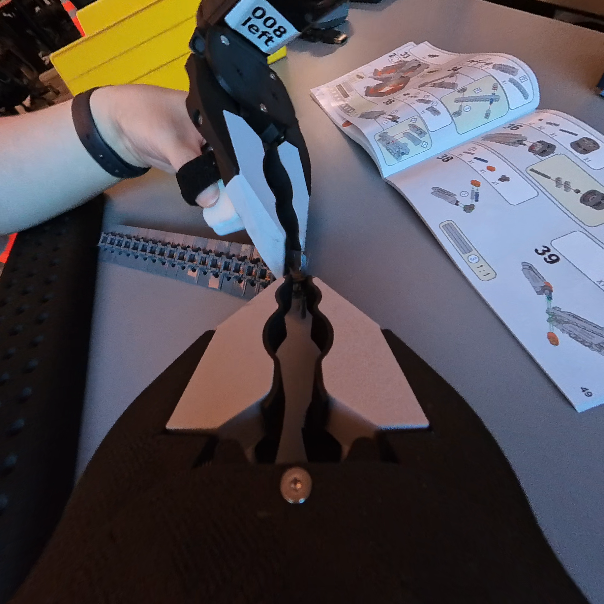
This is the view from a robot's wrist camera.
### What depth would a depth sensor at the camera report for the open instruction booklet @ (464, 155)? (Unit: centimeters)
19.6 centimetres or so.

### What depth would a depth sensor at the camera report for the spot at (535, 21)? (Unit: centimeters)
25.8 centimetres or so.

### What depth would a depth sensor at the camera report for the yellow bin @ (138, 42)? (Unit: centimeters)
31.3 centimetres or so.

